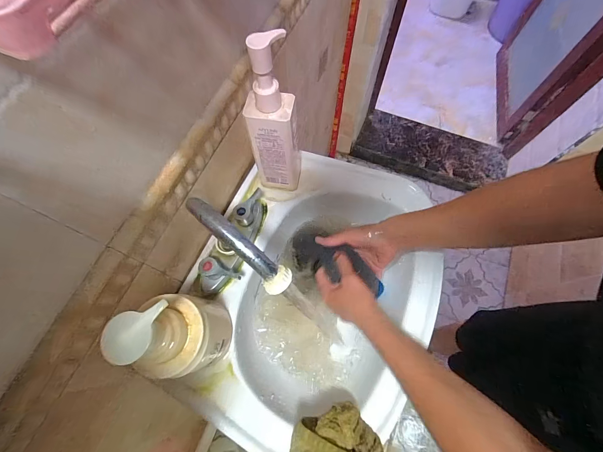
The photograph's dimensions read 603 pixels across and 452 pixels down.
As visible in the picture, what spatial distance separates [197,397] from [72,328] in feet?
0.695

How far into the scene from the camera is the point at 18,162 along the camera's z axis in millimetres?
201

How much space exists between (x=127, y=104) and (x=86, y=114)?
4.1 centimetres

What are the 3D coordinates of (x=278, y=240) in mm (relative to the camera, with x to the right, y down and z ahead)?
(-44, 29, 569)

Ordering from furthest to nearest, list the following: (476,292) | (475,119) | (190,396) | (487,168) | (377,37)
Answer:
(475,119), (487,168), (476,292), (377,37), (190,396)

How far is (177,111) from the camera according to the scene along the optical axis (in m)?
0.327

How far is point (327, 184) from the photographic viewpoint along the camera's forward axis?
0.545 metres

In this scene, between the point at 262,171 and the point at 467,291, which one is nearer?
the point at 262,171

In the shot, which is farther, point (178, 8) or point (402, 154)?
point (402, 154)

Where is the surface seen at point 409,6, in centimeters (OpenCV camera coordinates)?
(61.6, -125.4, 162.4)

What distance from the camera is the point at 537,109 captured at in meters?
1.133

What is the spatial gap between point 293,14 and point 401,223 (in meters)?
0.412

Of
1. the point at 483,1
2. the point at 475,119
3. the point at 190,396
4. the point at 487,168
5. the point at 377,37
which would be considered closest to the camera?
the point at 190,396

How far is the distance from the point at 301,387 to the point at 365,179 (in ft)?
1.257

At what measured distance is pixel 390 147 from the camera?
4.419ft

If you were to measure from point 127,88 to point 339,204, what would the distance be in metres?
0.388

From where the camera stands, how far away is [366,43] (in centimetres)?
89.1

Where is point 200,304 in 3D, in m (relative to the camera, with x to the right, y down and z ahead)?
(-0.155, 0.121, 0.449)

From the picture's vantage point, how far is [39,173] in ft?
0.706

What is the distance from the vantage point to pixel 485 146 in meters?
1.345

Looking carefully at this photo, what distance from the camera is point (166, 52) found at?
11.02 inches

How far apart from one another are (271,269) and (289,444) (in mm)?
289
